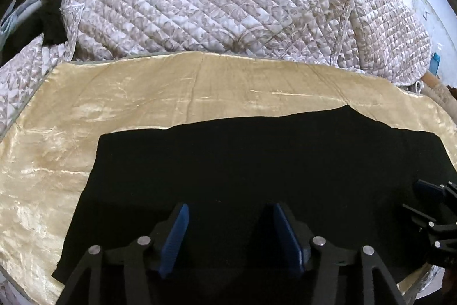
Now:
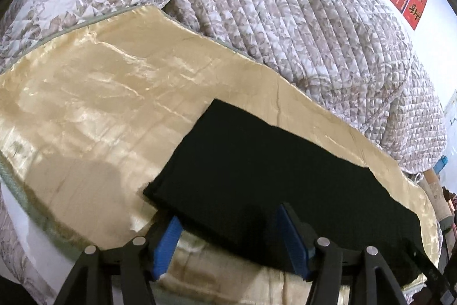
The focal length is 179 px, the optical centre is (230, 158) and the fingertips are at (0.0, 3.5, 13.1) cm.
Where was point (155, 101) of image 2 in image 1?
[60, 170]
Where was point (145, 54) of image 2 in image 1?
[58, 120]
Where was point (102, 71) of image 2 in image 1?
[28, 161]
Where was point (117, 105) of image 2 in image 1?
[36, 192]
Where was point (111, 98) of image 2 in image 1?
[33, 187]
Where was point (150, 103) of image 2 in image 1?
[56, 175]
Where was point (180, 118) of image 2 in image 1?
[78, 176]
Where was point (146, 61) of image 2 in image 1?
[58, 128]
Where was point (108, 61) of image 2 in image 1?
[32, 148]
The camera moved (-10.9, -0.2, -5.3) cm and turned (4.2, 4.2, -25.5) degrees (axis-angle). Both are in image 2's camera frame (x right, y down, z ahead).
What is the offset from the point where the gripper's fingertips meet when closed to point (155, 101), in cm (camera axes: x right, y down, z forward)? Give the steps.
Match in image 1: (60, 170)
Lens distortion: too large to triangulate
Depth ≈ 17.1 cm
Right of the camera ≈ -7.9 cm
Down from the camera ≈ -5.9 cm
Offset = (right, down, depth) - fingertips = (-7.9, -5.9, 17.1) - (0.0, 3.5, 13.1) = (-7.9, -9.4, 4.0) cm
Would closing now pinch that exact spot? no
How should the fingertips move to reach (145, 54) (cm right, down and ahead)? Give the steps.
Match in image 1: (58, 120)
Lens distortion: too large to triangulate
Depth ≈ 22.3 cm
Right of the camera ≈ -13.2 cm
Down from the camera ≈ -16.1 cm
Offset = (right, down, depth) - fingertips = (-13.2, -16.1, 22.3) - (0.0, 3.5, 13.1) = (-13.2, -19.6, 9.2) cm
Would closing now pinch that exact spot? no
